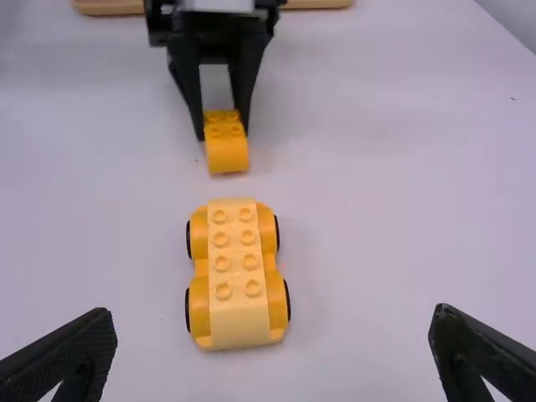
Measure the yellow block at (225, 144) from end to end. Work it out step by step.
Real size ~ 5.2 cm
Endpoints: (223, 110), (228, 172)
Size in pixels = sqrt((228 - 223)**2 + (172 - 110)**2) = 62 px
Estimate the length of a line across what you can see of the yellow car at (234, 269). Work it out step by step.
Real size ~ 9.0 cm
Endpoints: (228, 199), (241, 346)
Size in pixels = sqrt((241 - 228)**2 + (346 - 199)**2) = 148 px
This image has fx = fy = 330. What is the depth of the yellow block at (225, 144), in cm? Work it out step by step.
Depth = focal length * real size / size in pixels = 330 * 5.2 / 62 = 27.7 cm
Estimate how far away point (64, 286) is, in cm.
21.5
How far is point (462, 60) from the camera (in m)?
0.403
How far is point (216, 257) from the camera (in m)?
0.186
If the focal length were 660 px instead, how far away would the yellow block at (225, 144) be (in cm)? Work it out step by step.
Depth = focal length * real size / size in pixels = 660 * 5.2 / 62 = 55.4 cm
